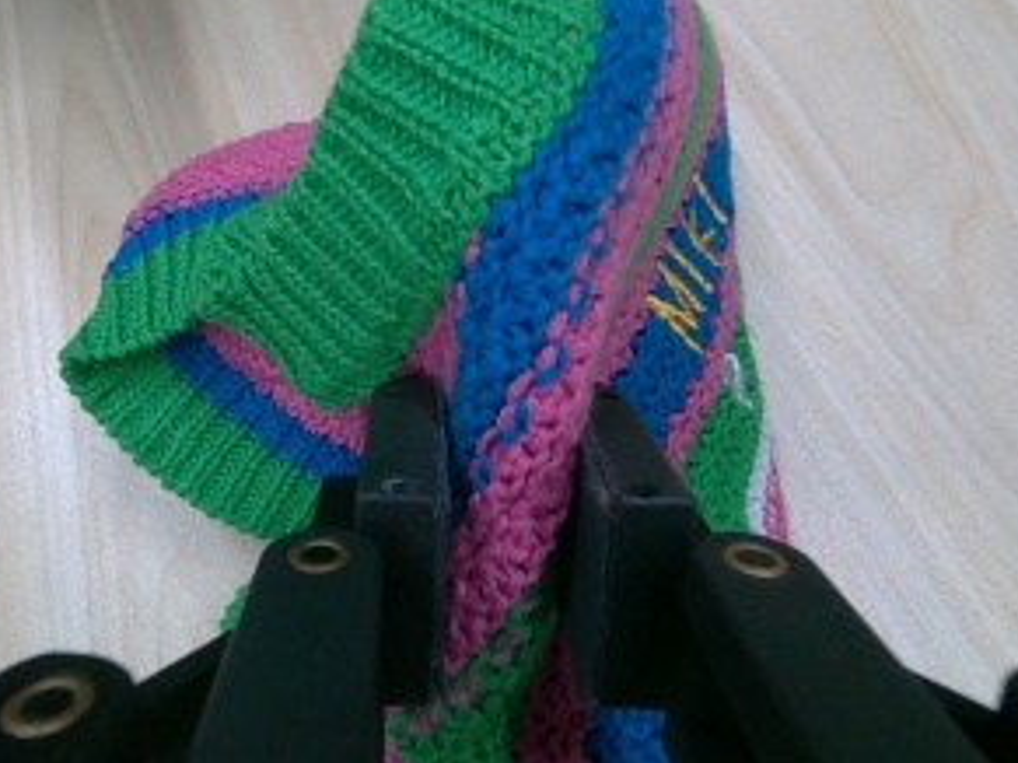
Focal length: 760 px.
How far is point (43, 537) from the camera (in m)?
0.150
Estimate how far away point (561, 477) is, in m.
0.082
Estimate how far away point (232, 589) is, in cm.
14.4
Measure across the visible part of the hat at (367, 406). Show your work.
True size ≈ 10.1 cm
Edges: (120, 442), (750, 351)
Size in pixels = √((750 − 120)² + (442 − 351)²) = 637 px
